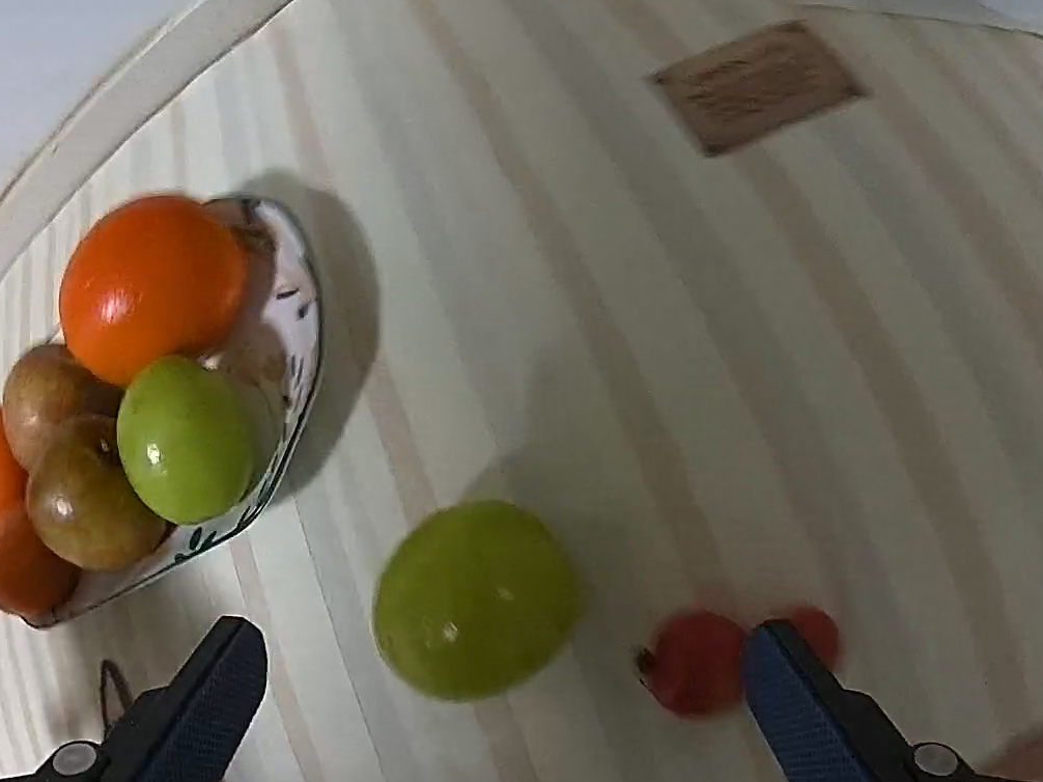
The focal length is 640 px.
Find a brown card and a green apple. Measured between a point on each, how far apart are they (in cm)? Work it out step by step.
Brown card: pixel (774, 77), depth ≈ 20.0 cm
Green apple: pixel (481, 592), depth ≈ 16.2 cm
Gap in the image plane ≈ 20.9 cm
Depth gap = 20.0 - 16.2 = 3.8 cm
Straight-line distance = √(gap in the image plane² + depth gap²) = √(20.9² + 3.8²) = 21.2 cm
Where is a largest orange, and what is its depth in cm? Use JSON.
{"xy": [152, 283], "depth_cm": 20.0}
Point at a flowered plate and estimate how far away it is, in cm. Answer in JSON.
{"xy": [274, 348], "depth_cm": 24.6}
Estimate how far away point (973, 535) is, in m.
0.157
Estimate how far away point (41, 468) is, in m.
0.206
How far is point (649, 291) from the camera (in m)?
0.206
